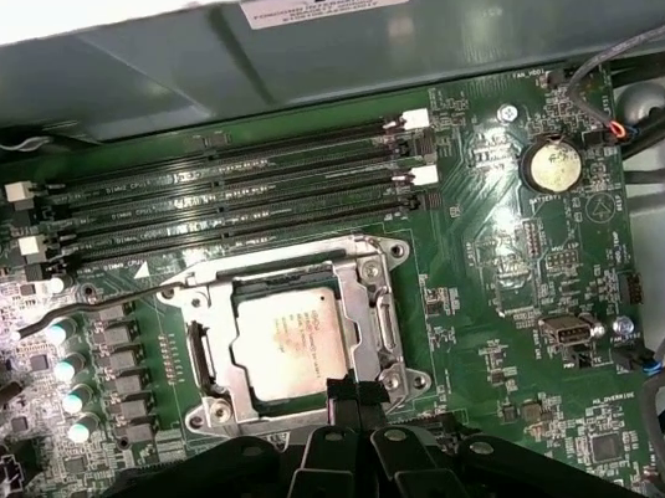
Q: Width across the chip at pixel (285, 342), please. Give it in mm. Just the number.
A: 44
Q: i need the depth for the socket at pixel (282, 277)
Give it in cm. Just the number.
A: 19.6
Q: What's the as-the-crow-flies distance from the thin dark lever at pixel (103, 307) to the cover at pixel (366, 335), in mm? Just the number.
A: 99
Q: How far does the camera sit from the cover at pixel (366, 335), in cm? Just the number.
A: 19.4
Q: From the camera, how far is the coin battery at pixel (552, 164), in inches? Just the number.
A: 7.5
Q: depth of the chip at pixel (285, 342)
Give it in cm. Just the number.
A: 19.3
